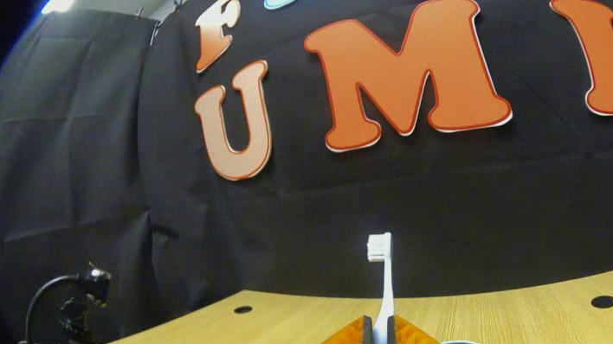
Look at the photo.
Distance of the spot at [229, 204] from the lens? No need to be exact.

78 cm

Quick one: depth of the spot at [464, 84]? No need to be exact.

41 cm

I'm trying to tell which is farther from the camera, the spot at [480, 257] or the spot at [318, 49].

the spot at [318, 49]

Would you say the spot at [317, 182] or the spot at [550, 77] is farther from the camera?

the spot at [317, 182]

Estimate the real-world distance between the spot at [550, 77] and the spot at [186, 325]. No need to be exact.

105 cm

What is the depth value of the spot at [186, 325]? No need to be exact.

60 cm

